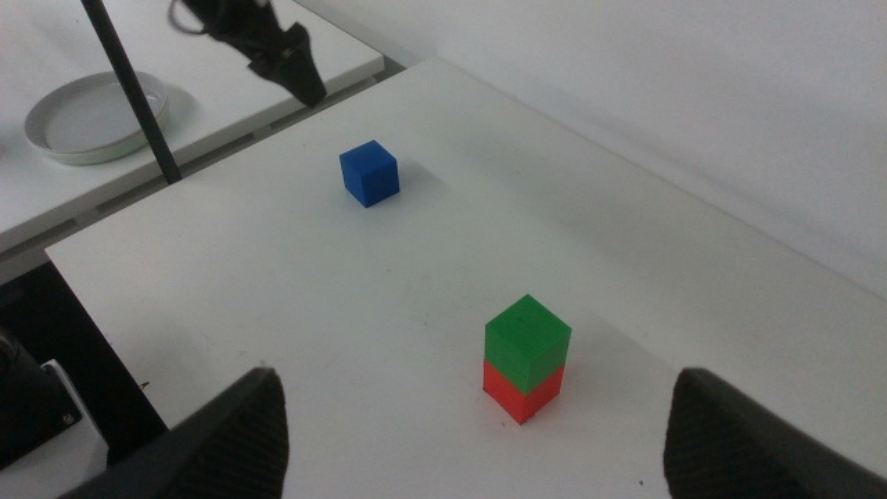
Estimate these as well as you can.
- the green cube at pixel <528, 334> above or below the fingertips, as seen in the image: Above.
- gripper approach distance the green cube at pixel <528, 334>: 34 cm.
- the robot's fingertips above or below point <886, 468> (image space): Above.
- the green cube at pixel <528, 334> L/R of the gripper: Right.
